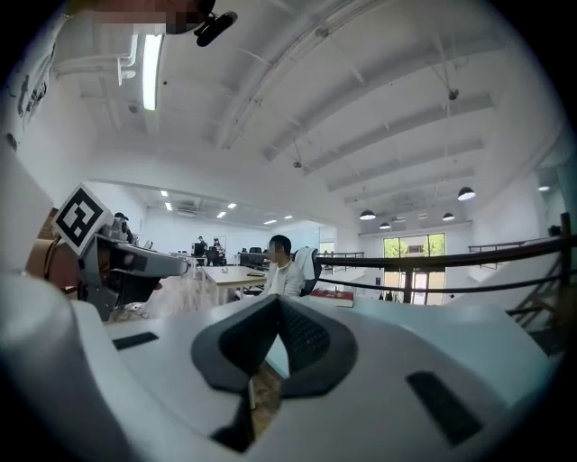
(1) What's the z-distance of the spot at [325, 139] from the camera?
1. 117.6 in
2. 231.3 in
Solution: 1. 117.6 in
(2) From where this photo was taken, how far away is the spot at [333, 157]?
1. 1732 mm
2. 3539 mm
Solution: 2. 3539 mm
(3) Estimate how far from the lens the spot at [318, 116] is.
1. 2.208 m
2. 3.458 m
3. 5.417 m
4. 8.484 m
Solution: 1. 2.208 m
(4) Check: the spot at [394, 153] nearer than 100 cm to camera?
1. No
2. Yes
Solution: 1. No
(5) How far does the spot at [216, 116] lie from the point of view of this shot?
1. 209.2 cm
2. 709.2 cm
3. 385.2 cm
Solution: 1. 209.2 cm
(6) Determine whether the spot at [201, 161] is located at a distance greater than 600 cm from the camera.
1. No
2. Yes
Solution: 1. No
